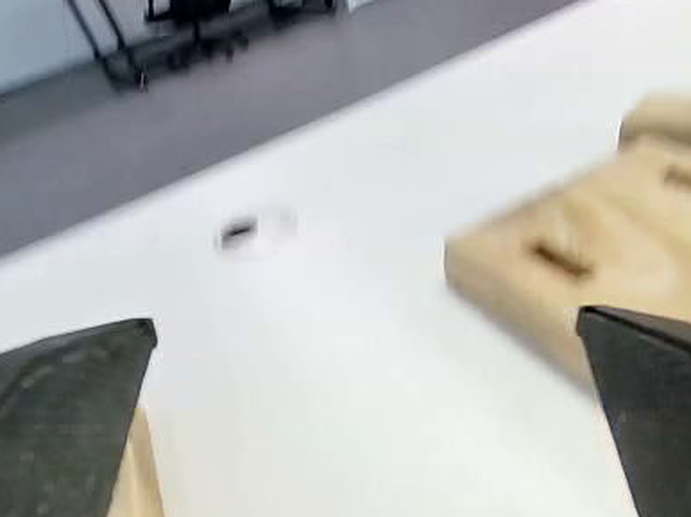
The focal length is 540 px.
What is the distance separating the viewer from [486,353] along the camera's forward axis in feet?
0.848

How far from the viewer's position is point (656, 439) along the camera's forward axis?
76mm

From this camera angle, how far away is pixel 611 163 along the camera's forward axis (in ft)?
1.071

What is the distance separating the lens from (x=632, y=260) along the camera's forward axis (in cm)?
25.7

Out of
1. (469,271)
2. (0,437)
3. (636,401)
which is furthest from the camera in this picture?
(469,271)

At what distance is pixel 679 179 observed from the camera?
306 mm

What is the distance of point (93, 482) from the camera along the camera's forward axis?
0.238ft

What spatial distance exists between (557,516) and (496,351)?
0.275ft

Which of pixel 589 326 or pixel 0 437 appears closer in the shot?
pixel 0 437

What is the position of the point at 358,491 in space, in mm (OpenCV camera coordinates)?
(5, 94, 211)

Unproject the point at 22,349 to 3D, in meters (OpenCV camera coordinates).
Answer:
(-0.041, 0.012, 0.066)

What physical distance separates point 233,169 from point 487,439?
0.350 meters

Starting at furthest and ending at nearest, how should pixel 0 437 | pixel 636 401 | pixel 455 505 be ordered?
pixel 455 505
pixel 636 401
pixel 0 437

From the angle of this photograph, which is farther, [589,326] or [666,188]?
[666,188]

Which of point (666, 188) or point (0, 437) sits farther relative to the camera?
point (666, 188)

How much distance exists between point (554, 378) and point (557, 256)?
63mm

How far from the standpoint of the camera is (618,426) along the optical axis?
86mm

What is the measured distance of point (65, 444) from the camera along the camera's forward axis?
67 millimetres

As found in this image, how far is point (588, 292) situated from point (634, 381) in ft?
0.574

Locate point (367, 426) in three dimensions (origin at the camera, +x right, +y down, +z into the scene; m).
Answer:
(0.010, 0.075, 0.237)

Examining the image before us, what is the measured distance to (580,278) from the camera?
0.253 m

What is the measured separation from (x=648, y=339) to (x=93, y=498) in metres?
0.082
